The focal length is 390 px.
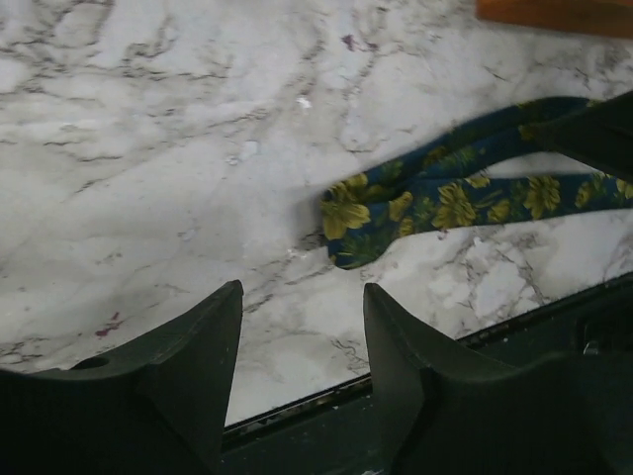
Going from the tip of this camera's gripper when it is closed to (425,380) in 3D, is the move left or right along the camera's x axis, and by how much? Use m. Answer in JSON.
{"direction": "right", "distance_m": 0.024}

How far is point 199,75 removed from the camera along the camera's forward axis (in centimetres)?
18.9

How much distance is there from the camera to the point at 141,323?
7.63 inches

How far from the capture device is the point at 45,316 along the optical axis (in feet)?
0.574

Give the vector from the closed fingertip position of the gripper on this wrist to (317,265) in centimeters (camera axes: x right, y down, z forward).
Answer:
(0.6, -0.5, 8.4)

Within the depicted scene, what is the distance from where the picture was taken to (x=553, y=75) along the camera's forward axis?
302mm

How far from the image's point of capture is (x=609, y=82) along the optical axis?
1.100 feet

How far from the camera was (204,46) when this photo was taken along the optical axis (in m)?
0.188

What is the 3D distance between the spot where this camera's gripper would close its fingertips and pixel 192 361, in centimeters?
6.3

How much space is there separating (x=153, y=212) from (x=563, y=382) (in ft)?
0.616

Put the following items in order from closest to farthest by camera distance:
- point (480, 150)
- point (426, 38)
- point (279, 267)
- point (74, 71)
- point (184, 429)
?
point (184, 429), point (74, 71), point (279, 267), point (426, 38), point (480, 150)

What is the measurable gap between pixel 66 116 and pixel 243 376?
0.519 feet

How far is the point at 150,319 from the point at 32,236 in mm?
64

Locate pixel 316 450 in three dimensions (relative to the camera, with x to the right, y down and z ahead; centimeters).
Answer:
(-0.2, 13.7, 25.3)

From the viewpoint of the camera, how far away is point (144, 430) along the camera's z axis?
0.068 meters

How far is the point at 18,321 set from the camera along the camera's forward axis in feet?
0.559

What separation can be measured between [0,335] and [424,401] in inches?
7.46

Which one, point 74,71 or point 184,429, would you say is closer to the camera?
point 184,429

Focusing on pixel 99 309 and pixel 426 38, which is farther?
pixel 426 38

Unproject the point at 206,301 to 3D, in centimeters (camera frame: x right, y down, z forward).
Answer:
(-3.6, 1.9, 12.2)

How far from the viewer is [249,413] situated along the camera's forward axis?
22.8cm

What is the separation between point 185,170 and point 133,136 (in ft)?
0.091

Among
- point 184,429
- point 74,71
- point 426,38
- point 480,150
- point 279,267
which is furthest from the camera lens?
point 480,150

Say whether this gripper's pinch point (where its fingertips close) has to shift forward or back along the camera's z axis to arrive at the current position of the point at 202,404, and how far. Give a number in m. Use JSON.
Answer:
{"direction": "back", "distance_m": 0.050}

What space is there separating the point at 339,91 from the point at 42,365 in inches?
8.11

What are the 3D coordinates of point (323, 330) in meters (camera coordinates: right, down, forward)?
(0.003, 0.055, 0.242)

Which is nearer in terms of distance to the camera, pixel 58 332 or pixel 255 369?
pixel 58 332
